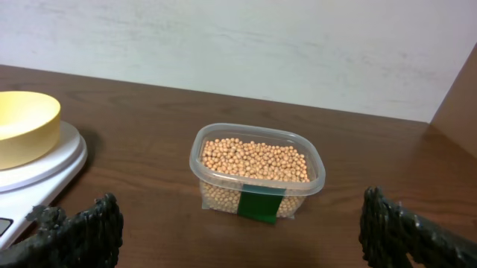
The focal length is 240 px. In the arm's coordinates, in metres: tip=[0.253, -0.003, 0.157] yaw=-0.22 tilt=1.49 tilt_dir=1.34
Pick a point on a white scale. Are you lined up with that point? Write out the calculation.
White scale: pixel (45, 167)
Going straight down, the gripper lands: below the picture
Offset right in the picture ~ -0.208 m
Offset up in the picture ~ 0.152 m
Picture right, in the arm's axes = (cos(yaw), sin(yaw)) = (cos(-0.22), sin(-0.22)) = (0.976, -0.218)
Picture up, in the arm's axes = (-sin(yaw), cos(yaw)) = (0.218, 0.976)
Move = offset right * picture right + offset up * picture up = -0.208 * (0.976, -0.218) + 0.152 * (0.218, 0.976) = (-0.170, 0.194) m
Goal = tip + move = (0.253, -0.003) + (-0.170, 0.194) = (0.083, 0.191) m
Distance to move = sqrt((-0.170)**2 + 0.194**2) = 0.258 m
Lined up (within 0.02 m)? 0.258 >= 0.02, so no
